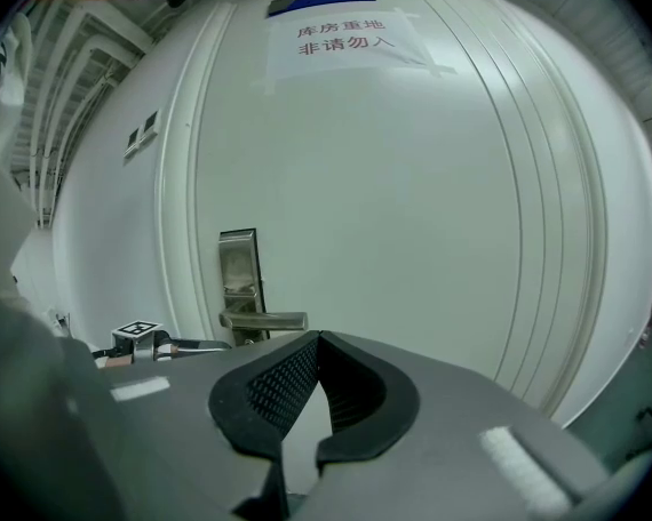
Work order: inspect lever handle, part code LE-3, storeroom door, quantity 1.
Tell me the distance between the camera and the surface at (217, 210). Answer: ~255 millimeters.
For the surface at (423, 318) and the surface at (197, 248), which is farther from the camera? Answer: The surface at (197, 248).
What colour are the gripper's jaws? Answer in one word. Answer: Black
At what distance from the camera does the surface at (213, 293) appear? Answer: ~278 millimeters.
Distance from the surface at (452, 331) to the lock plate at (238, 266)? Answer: ~350 millimeters.
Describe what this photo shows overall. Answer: A wide-angle view shows a gripper with black textured jaws in front of a closed, pale door. The door has a metal lever on its left side and a paper sign with red Chinese writing near the top. Pale walls stand on both sides, and pipes run overhead at the upper left.
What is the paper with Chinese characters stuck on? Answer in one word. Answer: Door
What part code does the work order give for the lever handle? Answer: The part code is LE-3.
